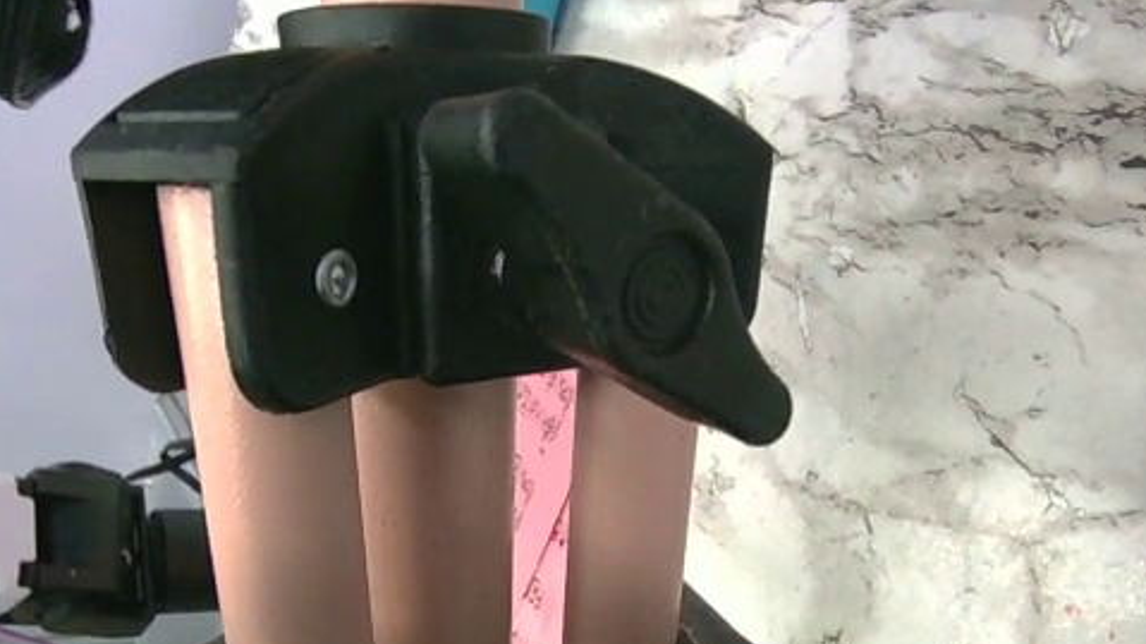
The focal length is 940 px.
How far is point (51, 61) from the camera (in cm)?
20.2
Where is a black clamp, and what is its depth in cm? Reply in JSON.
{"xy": [453, 199], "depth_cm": 7.5}
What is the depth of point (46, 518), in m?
0.485
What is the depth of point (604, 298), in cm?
7.2
